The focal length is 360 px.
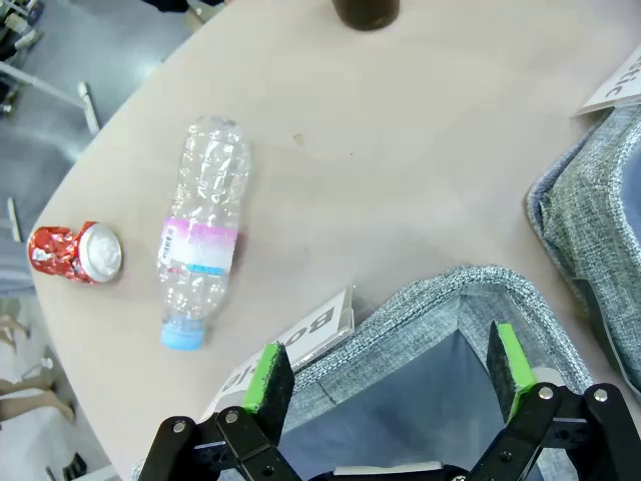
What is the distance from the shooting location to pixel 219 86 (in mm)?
305

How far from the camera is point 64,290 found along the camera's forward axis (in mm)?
348

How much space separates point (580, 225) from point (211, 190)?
0.750 feet

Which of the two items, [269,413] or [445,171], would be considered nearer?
[269,413]

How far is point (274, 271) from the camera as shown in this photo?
27.2 cm

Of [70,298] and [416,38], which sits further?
[70,298]

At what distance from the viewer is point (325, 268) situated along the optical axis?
0.261m

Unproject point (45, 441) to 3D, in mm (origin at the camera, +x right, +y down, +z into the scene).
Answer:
(-1648, 1172, 1488)

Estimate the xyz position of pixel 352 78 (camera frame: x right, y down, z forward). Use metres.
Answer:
(0.025, -0.133, 0.268)

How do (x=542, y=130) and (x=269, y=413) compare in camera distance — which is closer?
(x=269, y=413)

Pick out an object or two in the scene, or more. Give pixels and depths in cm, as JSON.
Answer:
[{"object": "pink label", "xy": [201, 230], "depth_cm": 23.6}, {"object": "crushed red can", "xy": [75, 254], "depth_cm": 28.4}]

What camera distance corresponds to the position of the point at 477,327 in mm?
214

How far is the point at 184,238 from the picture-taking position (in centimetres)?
23.3

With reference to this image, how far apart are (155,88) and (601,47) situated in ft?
1.415

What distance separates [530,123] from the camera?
0.738 ft

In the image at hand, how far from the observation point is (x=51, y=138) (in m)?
1.699

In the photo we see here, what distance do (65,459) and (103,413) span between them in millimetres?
1931

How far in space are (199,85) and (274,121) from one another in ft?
0.323
